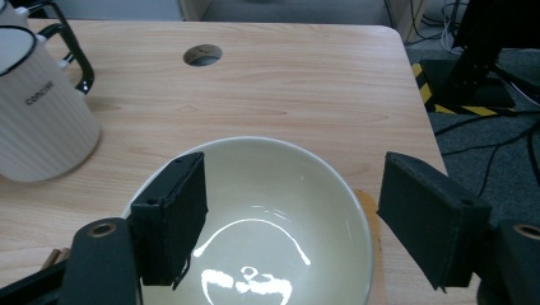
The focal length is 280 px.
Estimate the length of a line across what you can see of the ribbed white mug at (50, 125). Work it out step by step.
Real size ≈ 10.0 cm
Opposite edges: (50, 55), (50, 178)
Apparent size = 178 - 55 = 123 px
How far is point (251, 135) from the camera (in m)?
0.260
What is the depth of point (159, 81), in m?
0.316
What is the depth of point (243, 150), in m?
0.169
